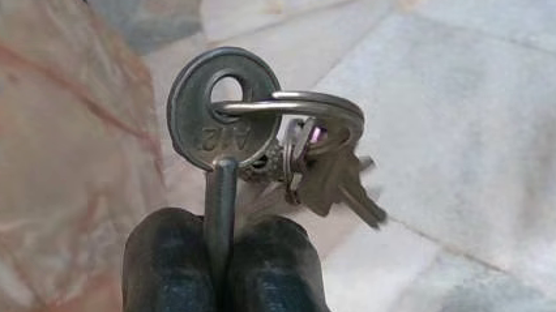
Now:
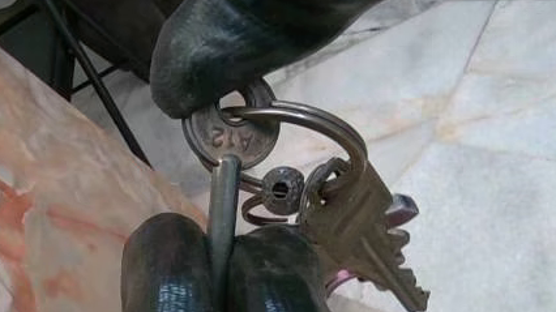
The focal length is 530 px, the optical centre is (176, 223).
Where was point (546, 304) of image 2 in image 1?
[471, 183]
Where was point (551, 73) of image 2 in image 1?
out of view
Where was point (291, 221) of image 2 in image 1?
moved
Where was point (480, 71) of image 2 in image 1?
out of view
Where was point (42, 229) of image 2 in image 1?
out of view
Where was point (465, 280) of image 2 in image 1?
[401, 156]
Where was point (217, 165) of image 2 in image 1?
moved
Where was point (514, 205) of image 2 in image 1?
[460, 84]
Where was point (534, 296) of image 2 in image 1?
[462, 175]
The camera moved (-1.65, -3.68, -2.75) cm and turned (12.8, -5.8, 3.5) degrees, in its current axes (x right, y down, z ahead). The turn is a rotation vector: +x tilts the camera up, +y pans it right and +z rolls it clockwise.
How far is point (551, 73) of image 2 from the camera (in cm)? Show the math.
Match in image 1: out of view, so can't triangulate
Depth ≈ 88.3 cm
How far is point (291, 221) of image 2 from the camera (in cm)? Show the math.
Match in image 1: it moved, so can't triangulate
Depth ≈ 10.9 cm
